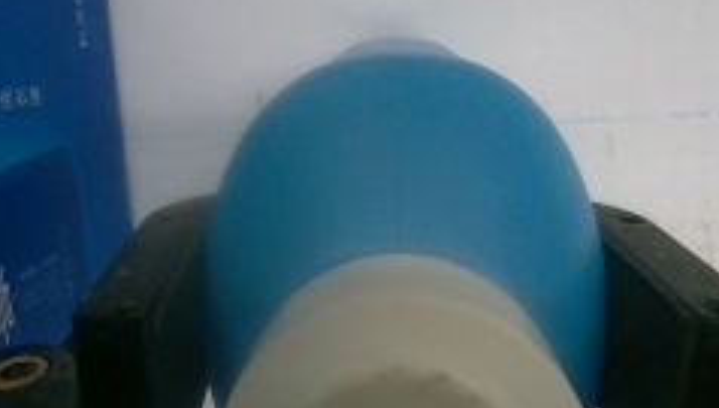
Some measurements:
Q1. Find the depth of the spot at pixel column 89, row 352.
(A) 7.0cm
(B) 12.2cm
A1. A

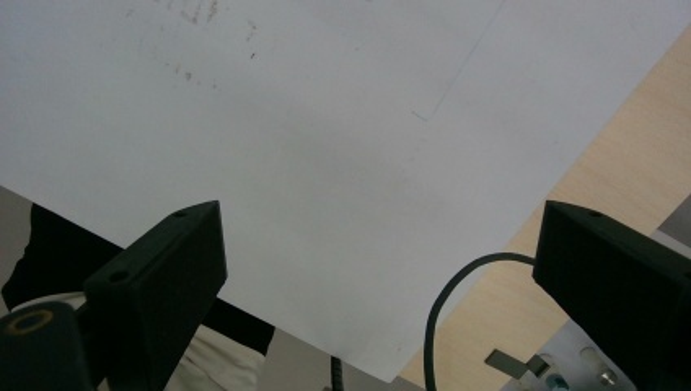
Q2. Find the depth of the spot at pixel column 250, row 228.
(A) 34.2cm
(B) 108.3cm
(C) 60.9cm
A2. A

